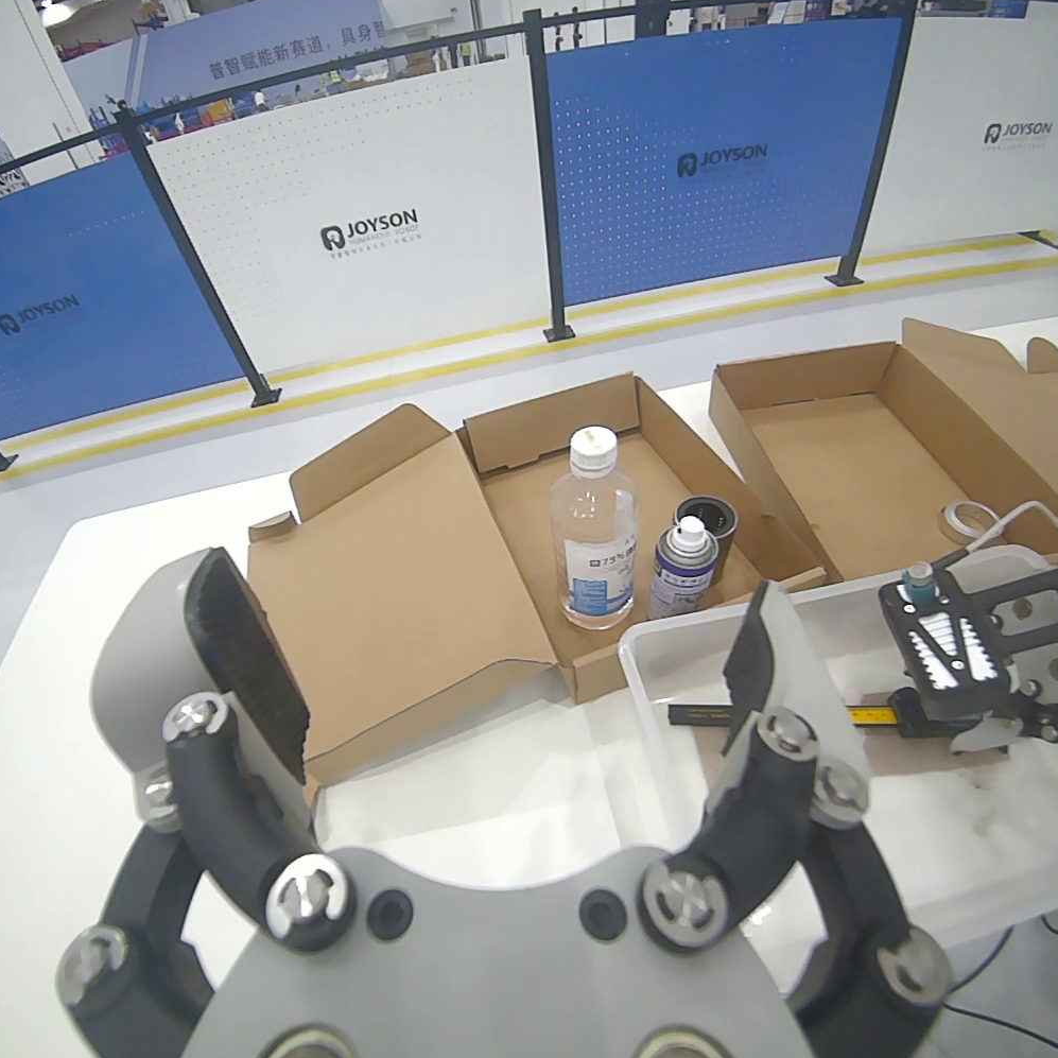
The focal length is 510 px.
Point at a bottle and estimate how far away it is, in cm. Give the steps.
Position in the image: (593, 508)
Edge pixels: (553, 532), (636, 524)
Apparent size = √((636 − 553)² + (532 − 524)²) = 83 px
Physical size ≈ 6.0 cm
Depth = focal length × physical size / apparent size = 510 × 6.0 / 83 = 36.9 cm
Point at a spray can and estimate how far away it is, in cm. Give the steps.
Position in the image: (688, 551)
Edge pixels: (654, 565), (712, 573)
Apparent size = √((712 − 654)² + (573 − 565)²) = 59 px
Physical size ≈ 4.1 cm
Depth = focal length × physical size / apparent size = 510 × 4.1 / 59 = 35.4 cm
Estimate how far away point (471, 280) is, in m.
2.27
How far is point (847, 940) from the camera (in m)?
0.07
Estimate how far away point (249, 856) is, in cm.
6.8
